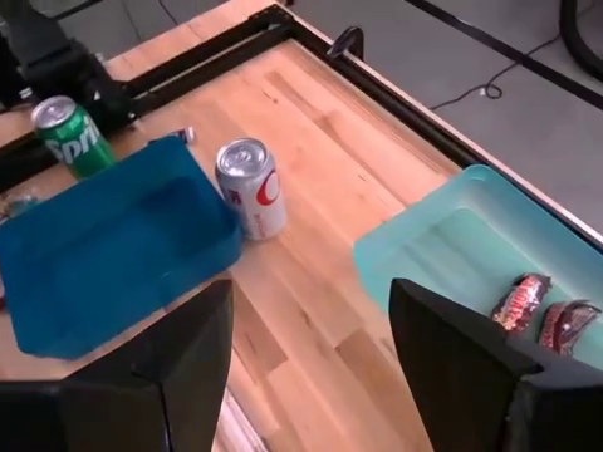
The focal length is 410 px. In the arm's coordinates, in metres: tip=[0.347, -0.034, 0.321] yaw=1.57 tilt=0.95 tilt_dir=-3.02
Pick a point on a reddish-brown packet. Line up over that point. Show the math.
Reddish-brown packet: at (568, 315)
Going straight down, the gripper lands at: (348, 438)
Gap right in the image ≈ 0.214 m
Gap up in the image ≈ 0.097 m
Image right, in the arm's axes = (cos(yaw), sin(yaw)) = (cos(1.57), sin(1.57)) = (0.001, 1.000)
Image up, in the arm's axes = (-sin(yaw), cos(yaw)) = (-1.000, 0.001)
Move = gap right × image right + gap up × image up = 0.214 × (0.001, 1.000) + 0.097 × (-1.000, 0.001) = (-0.097, 0.214) m
Target = tip + move = (0.347, -0.034) + (-0.097, 0.214) = (0.250, 0.180) m
Distance to move = √((-0.097)² + 0.214²) = 0.235 m
Lined up before moving (within 0.02 m)? 0.235 ≥ 0.02, so no
